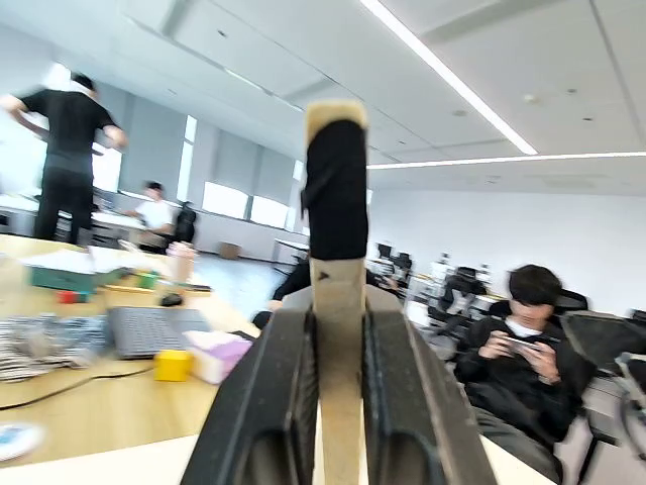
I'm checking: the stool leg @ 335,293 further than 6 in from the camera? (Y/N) N
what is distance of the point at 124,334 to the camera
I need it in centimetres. Around 73.7 cm
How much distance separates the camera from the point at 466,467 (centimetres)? Around 4.5 cm
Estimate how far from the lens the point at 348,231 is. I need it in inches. Around 2.6 in
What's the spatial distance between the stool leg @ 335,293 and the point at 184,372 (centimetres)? Around 67.2 cm
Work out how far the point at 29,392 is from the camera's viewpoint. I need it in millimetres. Around 496 mm
